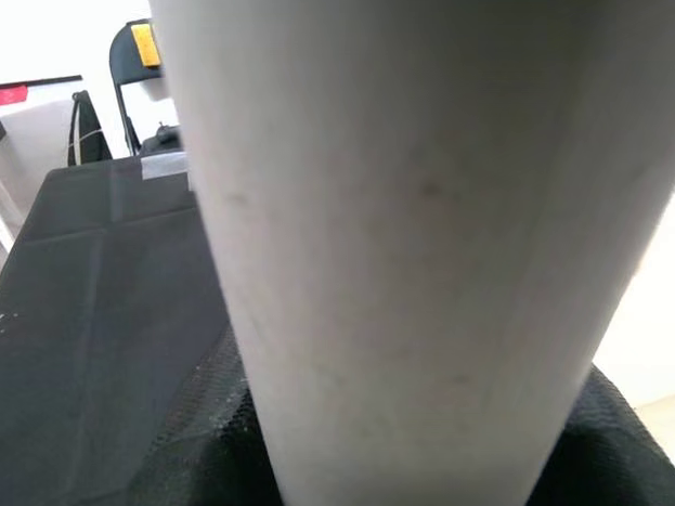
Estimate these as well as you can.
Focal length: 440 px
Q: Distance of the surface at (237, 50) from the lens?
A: The camera is 3.4 cm from the surface at (237, 50).
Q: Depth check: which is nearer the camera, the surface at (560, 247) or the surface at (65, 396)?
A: The closer one is the surface at (560, 247).
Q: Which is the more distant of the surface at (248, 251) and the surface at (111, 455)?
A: The surface at (111, 455), I'd say.
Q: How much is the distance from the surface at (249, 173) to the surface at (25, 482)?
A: That's roughly 33.4 cm.
